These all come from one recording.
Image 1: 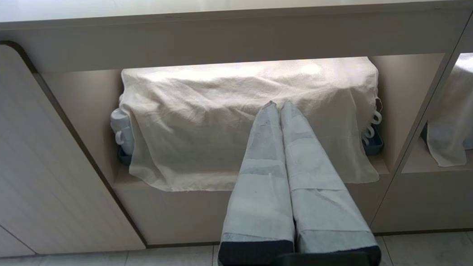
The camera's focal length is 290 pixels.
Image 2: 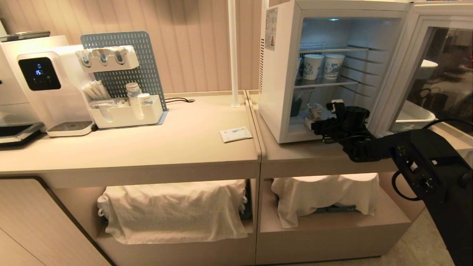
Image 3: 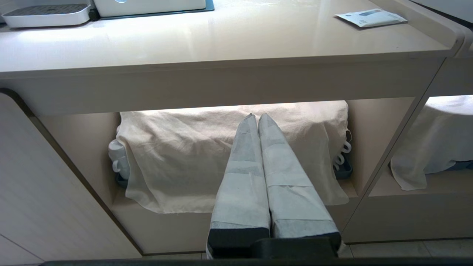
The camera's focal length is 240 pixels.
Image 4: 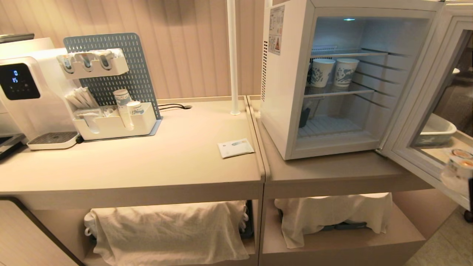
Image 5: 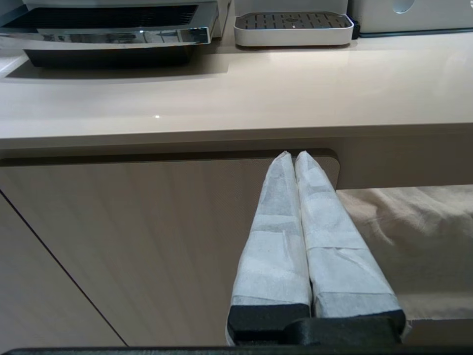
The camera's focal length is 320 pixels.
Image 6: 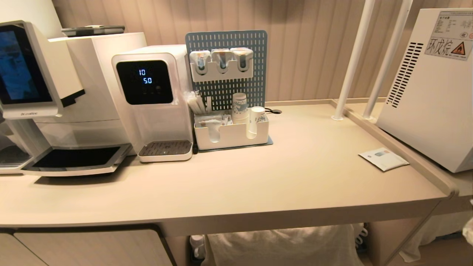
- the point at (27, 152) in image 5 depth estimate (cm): 38.2
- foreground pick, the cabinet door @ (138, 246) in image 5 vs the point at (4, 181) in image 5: point at (4, 181) in image 5
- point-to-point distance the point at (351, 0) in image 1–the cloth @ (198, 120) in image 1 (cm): 49.8
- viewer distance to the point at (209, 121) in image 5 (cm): 35.7
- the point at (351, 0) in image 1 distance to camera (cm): 48.9
